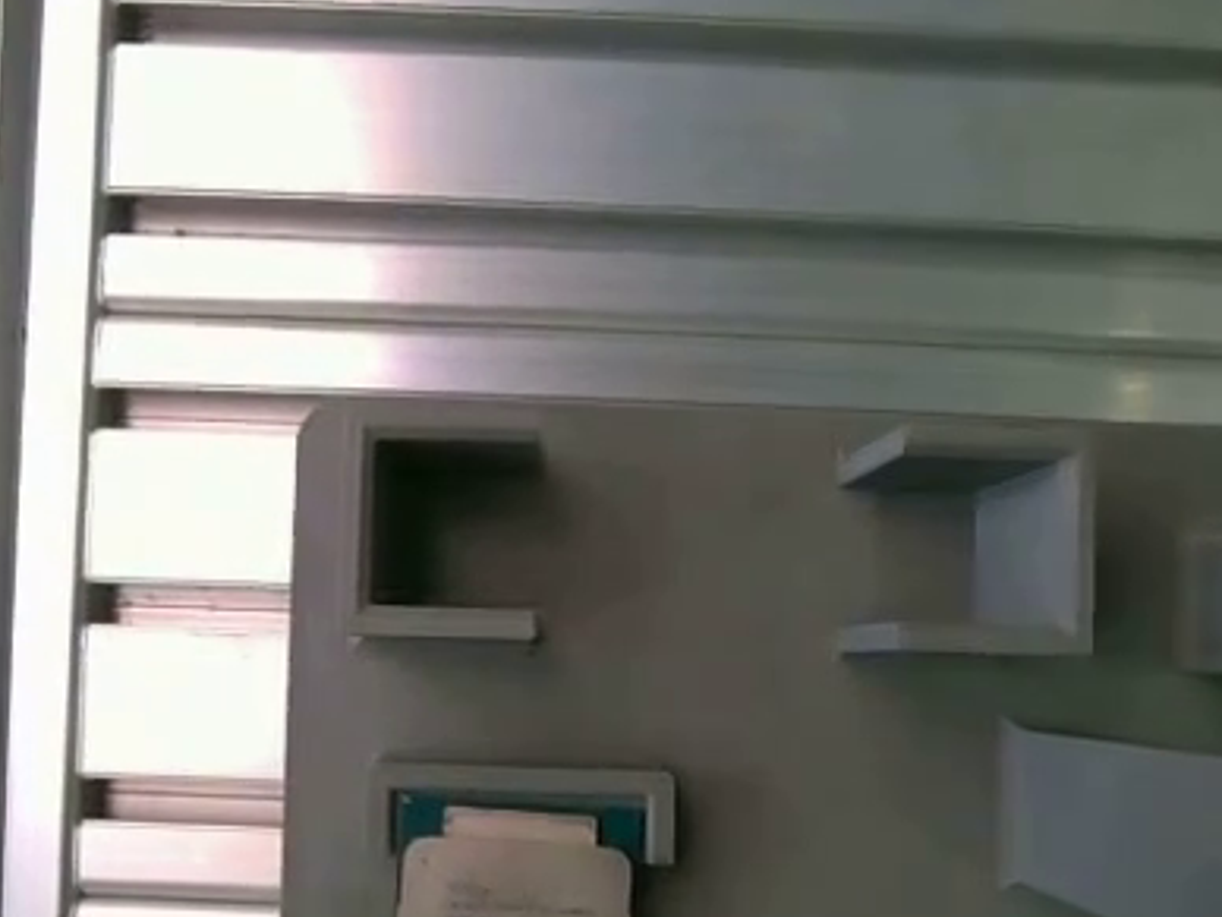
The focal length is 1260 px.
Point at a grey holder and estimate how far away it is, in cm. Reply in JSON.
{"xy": [1018, 477], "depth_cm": 22.6}
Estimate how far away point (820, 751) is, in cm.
24.6
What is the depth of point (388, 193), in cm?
25.5
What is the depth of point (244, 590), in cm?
25.7
